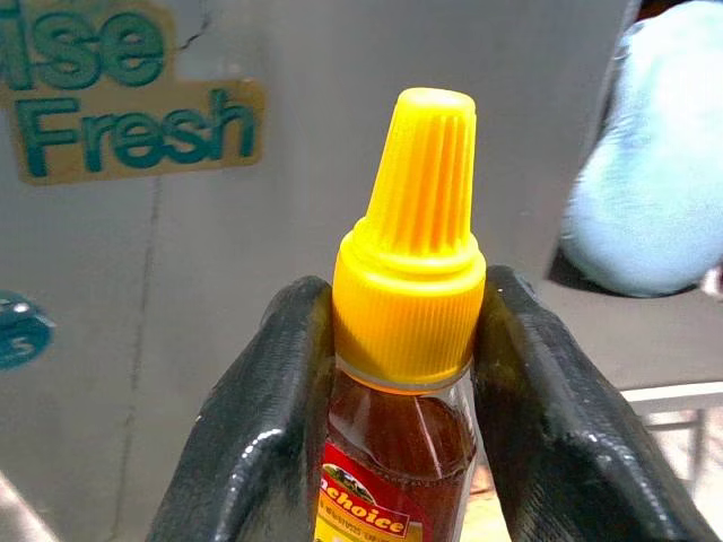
Cutting a strip off one side of this photo to lose the blue sticker at pixel (26, 328) but keep the yellow cap at pixel (410, 260), which side should I cut, left or right? Left.
Were both items moved onto the same ray from the camera without changing their distances, which would be the occluder, the yellow cap at pixel (410, 260) or the blue sticker at pixel (26, 328)? The yellow cap.
Would the sauce bottle at pixel (400, 448) have to move rightward in the image to sit directly above or below the blue sticker at pixel (26, 328)? No.
